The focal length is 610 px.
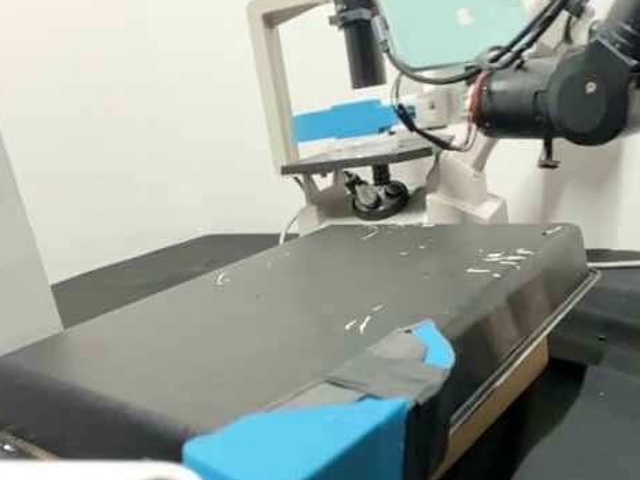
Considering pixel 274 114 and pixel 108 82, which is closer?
pixel 274 114

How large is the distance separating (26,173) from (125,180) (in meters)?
0.187

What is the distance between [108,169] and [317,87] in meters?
0.443

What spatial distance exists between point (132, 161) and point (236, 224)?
235 millimetres

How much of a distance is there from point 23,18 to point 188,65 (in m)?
0.282

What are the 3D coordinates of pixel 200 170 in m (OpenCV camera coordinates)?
(-0.246, -0.142, 1.288)

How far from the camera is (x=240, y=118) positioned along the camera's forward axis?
3.874ft

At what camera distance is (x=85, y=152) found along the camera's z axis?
3.825 ft

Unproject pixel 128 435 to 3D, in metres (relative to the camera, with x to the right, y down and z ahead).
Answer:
(-0.088, 0.090, 0.284)

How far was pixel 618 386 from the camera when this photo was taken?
17.39 inches

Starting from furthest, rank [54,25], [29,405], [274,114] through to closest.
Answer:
[54,25], [274,114], [29,405]

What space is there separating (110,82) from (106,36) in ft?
0.276

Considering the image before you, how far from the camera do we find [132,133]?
1.238 m

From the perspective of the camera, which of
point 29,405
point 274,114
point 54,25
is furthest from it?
point 54,25

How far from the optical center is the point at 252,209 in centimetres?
122.8

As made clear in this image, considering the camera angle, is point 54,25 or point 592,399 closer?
point 592,399

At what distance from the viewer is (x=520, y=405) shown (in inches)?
17.29

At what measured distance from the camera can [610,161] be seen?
2.512 ft

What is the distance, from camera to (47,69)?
1.113 m

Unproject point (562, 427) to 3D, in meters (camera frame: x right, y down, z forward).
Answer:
(0.163, 0.126, 0.403)

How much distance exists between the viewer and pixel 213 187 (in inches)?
50.44

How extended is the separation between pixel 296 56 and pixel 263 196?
0.897ft

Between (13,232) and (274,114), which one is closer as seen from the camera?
(13,232)
